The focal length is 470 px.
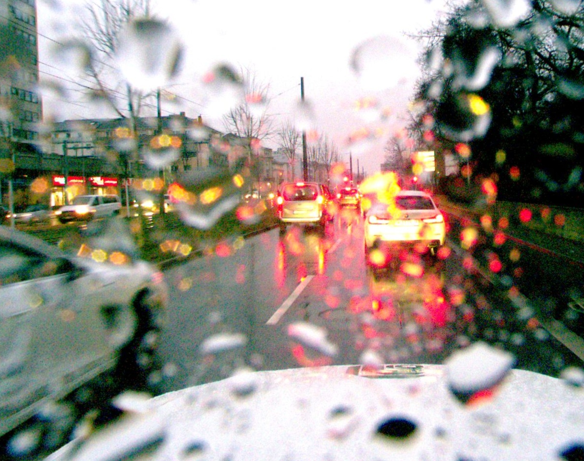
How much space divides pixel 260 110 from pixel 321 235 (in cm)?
781

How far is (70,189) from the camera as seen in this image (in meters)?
74.4

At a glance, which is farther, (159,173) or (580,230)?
(159,173)

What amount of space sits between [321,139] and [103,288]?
38621 mm

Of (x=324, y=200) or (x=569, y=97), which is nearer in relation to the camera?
(x=569, y=97)

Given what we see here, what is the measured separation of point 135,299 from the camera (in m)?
4.34

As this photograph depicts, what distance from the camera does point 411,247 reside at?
385 inches

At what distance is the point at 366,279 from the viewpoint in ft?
32.8

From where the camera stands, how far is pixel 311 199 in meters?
17.7

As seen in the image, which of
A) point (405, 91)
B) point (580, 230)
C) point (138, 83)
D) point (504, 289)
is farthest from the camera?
point (405, 91)

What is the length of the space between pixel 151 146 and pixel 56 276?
50.0 meters

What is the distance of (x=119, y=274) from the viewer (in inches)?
167

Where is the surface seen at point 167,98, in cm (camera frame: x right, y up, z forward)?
(-280, 313, 1174)

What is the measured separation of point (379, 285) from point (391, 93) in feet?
145

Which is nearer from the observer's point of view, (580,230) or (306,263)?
(580,230)

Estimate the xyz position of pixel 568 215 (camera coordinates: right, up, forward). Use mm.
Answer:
(7017, 331, 10900)

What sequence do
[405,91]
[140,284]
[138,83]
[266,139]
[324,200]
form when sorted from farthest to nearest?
1. [405,91]
2. [266,139]
3. [324,200]
4. [138,83]
5. [140,284]

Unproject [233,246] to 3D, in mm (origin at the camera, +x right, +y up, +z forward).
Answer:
(-1391, -386, 13504)

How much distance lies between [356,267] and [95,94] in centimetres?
754

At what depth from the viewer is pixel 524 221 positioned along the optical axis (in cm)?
1467

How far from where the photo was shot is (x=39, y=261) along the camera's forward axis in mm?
3318

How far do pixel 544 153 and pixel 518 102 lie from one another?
7.78 metres

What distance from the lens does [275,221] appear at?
20.6m
